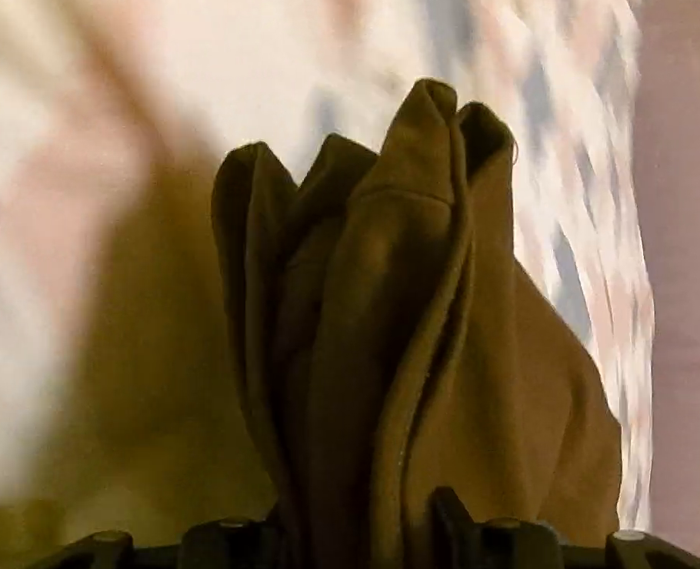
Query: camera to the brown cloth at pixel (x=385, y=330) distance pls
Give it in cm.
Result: Approximately 12.8 cm
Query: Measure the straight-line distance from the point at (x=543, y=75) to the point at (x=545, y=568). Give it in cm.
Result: Approximately 60.2 cm
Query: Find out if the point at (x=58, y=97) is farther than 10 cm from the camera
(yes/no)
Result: Yes
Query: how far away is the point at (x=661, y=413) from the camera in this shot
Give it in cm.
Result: Approximately 166.6 cm
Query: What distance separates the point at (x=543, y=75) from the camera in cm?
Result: Approximately 58.0 cm
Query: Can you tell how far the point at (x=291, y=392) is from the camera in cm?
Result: Approximately 13.0 cm
